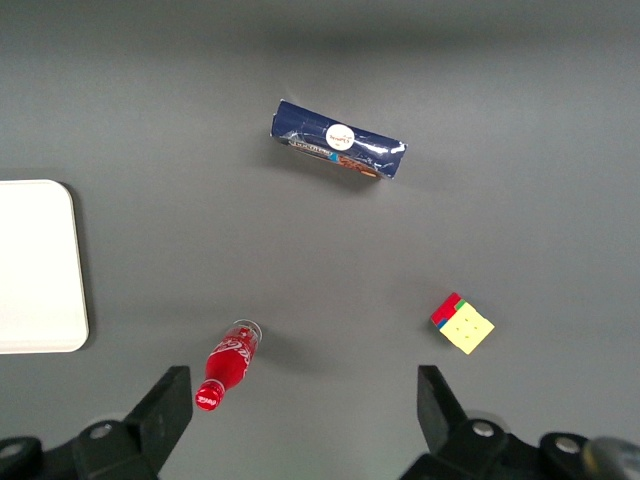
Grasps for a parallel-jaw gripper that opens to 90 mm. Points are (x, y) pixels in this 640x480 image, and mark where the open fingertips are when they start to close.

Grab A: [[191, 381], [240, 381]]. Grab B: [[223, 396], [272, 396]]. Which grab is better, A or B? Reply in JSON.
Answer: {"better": "A", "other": "finger_hits_object"}

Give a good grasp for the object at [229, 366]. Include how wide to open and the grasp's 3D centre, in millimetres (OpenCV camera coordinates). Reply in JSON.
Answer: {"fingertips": [[189, 382], [242, 385]], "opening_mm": 64, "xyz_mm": [-129, 171, 457]}

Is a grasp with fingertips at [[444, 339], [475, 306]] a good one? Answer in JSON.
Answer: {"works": true}

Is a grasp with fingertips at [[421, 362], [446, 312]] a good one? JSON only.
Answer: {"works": false, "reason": "finger_hits_object"}

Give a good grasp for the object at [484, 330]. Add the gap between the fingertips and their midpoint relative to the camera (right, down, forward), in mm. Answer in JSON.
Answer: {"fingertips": [[442, 339], [477, 304]], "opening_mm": 74, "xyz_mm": [203, 122, 576]}

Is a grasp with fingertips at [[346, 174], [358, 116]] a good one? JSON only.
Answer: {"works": true}

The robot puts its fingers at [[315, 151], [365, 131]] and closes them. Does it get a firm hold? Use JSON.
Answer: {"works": false, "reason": "finger_hits_object"}

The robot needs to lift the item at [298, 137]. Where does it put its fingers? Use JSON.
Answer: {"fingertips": [[330, 162], [345, 118]]}

